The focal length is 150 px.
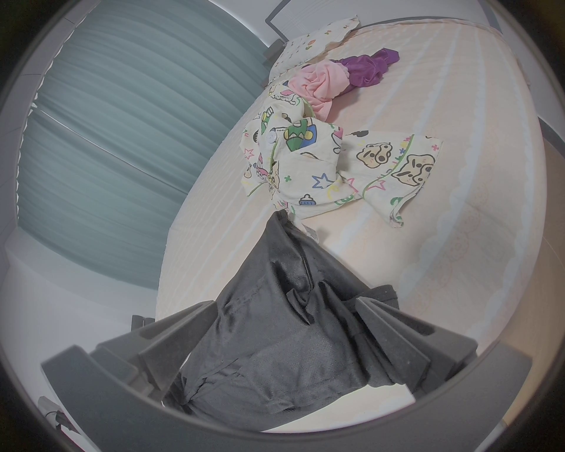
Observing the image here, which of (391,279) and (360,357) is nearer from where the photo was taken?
(360,357)

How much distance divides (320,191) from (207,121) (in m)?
1.56

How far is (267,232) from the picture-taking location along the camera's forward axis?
0.21 metres

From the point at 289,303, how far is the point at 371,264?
86 millimetres

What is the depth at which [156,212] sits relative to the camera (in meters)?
1.36

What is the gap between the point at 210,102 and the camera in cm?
107.5

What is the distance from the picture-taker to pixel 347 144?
19.6cm

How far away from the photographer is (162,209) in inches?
54.28

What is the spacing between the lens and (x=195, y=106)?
1.03m

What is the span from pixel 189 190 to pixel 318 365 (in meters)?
1.73

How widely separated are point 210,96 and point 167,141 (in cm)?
57.1

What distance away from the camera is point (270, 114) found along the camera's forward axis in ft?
0.67

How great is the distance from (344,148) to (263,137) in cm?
12.3

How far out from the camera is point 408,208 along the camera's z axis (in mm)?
120

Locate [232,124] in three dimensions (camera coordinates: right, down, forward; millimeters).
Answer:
(-489, -993, 1280)

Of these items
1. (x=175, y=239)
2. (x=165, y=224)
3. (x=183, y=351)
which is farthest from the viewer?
(x=165, y=224)

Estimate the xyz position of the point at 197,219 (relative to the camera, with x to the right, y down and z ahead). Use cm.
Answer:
(-35.3, -3.1, 58.6)

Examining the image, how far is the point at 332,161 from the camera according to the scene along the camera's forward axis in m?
0.15

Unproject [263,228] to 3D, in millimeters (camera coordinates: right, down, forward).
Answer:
(-31, 3, 259)

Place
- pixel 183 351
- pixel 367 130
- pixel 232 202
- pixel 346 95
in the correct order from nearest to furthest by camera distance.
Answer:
pixel 183 351, pixel 367 130, pixel 346 95, pixel 232 202

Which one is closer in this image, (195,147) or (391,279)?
(391,279)

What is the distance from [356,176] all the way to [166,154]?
5.395ft

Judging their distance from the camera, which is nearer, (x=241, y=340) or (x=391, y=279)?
(x=391, y=279)
